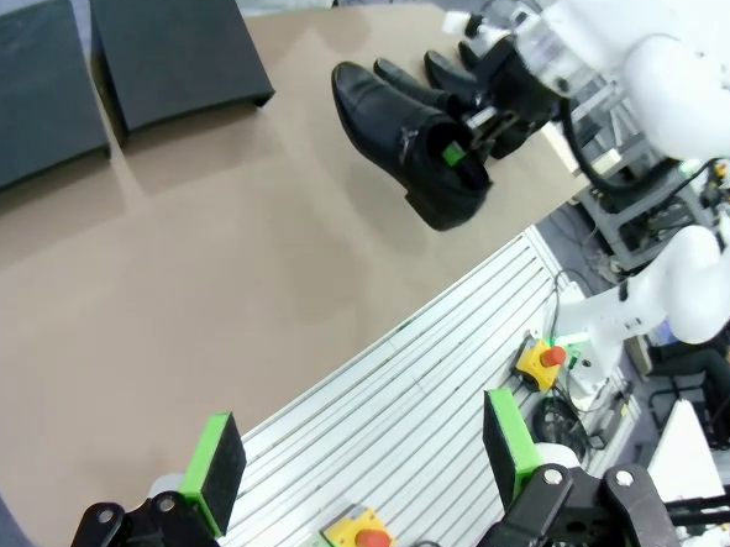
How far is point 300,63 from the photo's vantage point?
2.335 feet

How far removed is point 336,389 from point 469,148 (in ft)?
1.340

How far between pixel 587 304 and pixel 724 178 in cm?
251.0

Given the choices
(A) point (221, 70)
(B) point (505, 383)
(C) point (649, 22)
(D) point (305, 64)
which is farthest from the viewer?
(B) point (505, 383)

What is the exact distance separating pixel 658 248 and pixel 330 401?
8.296ft

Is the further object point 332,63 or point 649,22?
point 332,63

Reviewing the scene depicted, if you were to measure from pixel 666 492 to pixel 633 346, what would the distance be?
69.00 inches

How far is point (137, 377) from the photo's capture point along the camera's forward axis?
1.429 ft

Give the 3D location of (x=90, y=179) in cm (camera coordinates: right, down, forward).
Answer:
(-34.2, -12.0, 48.2)

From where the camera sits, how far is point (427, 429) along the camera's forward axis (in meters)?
0.729

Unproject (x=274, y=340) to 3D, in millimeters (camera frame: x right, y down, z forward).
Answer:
(-107, 79, 524)

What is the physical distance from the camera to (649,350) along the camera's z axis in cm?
238.7

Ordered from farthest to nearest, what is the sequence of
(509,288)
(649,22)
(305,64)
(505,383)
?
1. (509,288)
2. (505,383)
3. (305,64)
4. (649,22)

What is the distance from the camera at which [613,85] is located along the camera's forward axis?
6.771 ft

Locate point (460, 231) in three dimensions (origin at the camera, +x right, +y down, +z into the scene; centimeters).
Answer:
(15.8, -7.0, 73.2)

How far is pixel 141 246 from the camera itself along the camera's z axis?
48.8 cm

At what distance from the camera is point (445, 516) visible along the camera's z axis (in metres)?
0.681

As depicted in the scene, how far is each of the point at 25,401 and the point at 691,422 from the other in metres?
1.434

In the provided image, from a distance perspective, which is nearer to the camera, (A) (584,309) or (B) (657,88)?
(B) (657,88)

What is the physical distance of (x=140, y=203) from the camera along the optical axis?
0.504 metres

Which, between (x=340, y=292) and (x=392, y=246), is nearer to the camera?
(x=340, y=292)

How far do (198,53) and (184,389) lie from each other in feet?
1.410

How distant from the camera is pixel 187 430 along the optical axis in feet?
1.443
